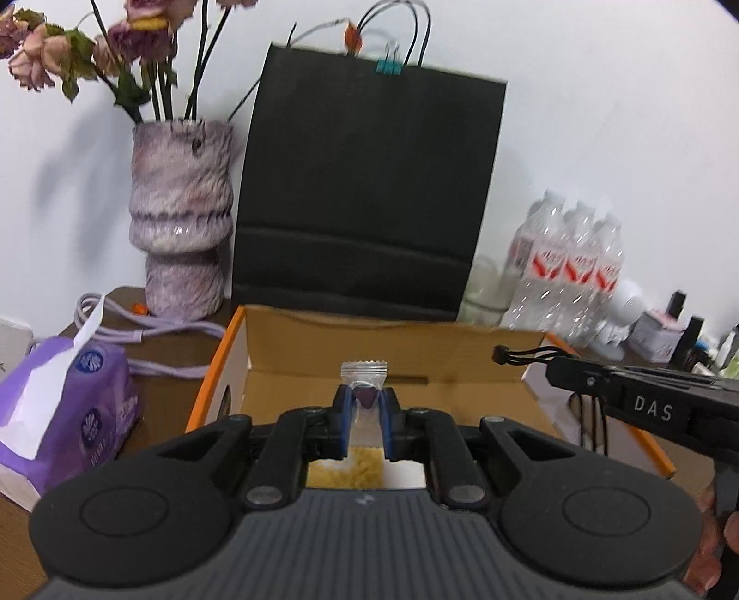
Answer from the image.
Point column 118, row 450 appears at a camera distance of 204 mm.
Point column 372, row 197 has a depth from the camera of 342 mm.
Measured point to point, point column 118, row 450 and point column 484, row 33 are 632 mm apart.
